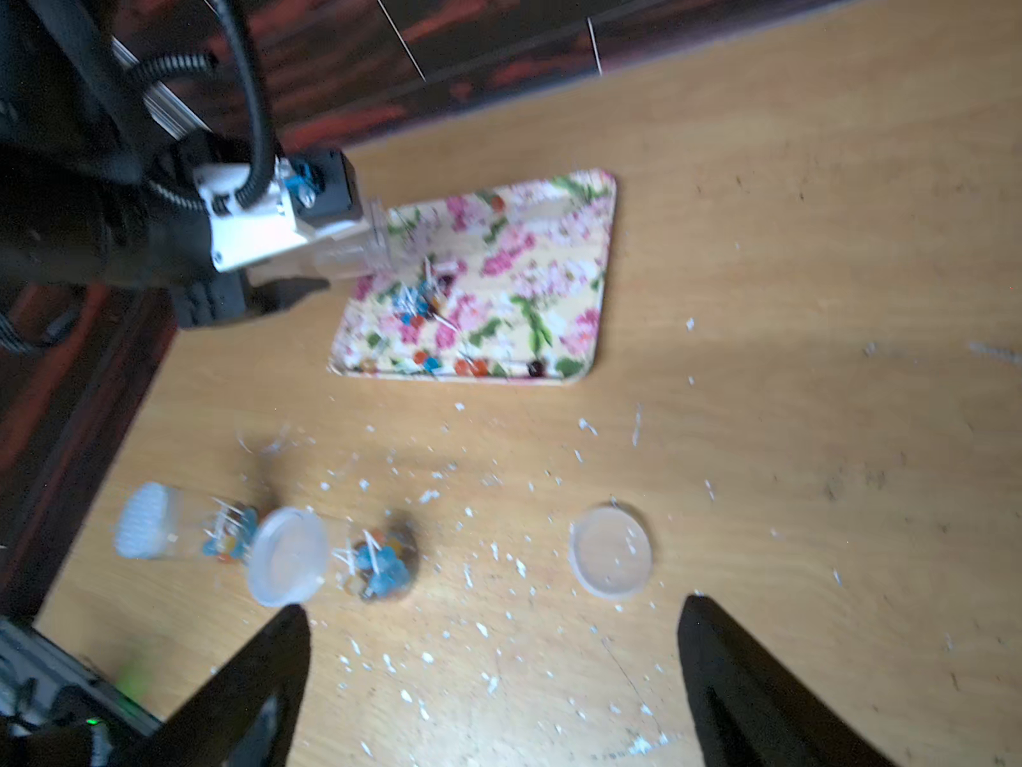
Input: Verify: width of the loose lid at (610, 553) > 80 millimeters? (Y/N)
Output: N
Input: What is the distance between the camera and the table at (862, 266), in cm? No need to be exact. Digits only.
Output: 30
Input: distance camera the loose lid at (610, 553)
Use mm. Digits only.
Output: 297
